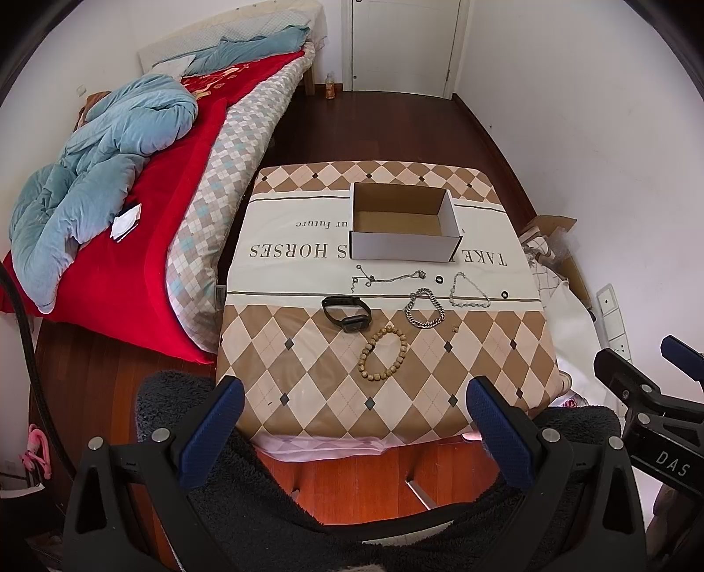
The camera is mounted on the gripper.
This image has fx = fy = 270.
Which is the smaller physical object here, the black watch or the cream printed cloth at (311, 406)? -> the black watch
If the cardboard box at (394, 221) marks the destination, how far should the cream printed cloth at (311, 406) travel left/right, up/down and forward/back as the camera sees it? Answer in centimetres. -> 13.7 centimeters right, 29.7 centimeters up and 14.8 centimeters forward
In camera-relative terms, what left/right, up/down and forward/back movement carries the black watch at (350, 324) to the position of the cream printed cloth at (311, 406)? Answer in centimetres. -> 5.4 centimeters left, 11.1 centimeters down and 4.5 centimeters back
